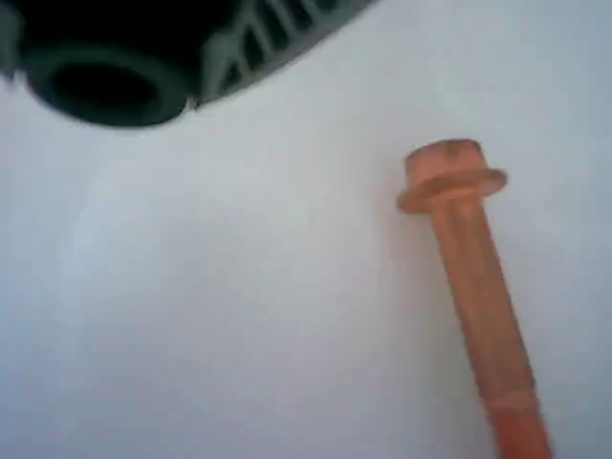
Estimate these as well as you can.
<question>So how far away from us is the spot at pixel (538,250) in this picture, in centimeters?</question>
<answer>Roughly 18.4 centimeters from the viewpoint.</answer>
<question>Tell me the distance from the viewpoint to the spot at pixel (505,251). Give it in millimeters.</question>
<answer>184 millimeters.</answer>
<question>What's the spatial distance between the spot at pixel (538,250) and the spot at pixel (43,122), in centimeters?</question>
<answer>Just about 21.2 centimeters.</answer>
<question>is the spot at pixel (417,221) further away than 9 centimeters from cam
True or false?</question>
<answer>true</answer>
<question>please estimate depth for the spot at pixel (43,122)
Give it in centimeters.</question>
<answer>17.7 centimeters.</answer>
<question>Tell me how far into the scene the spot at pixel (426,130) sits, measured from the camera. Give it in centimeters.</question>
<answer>16.9 centimeters, roughly.</answer>
